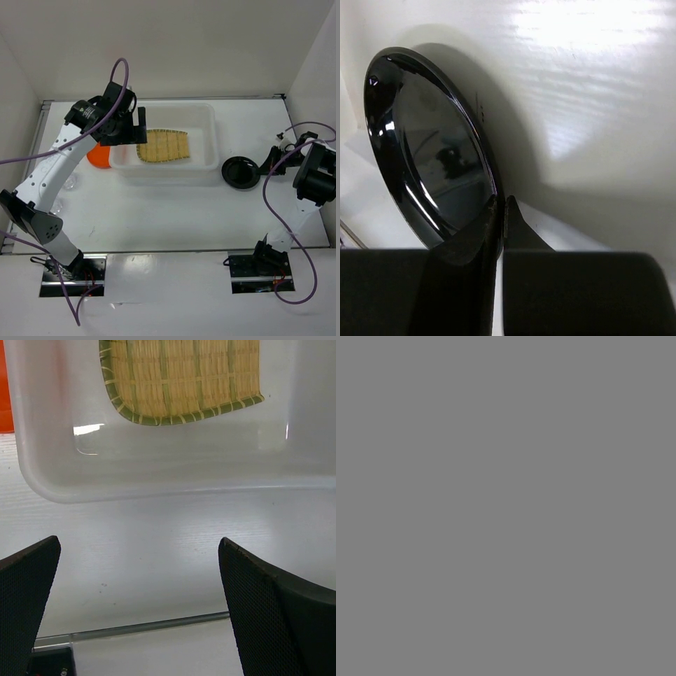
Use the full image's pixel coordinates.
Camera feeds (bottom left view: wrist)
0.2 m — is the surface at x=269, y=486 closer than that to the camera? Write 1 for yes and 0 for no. 0
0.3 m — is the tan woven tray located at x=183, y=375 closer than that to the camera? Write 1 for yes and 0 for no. 0
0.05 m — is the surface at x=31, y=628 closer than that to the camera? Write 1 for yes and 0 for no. 0
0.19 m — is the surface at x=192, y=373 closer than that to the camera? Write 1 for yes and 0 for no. 0
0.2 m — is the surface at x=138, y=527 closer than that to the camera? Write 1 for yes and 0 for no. 0
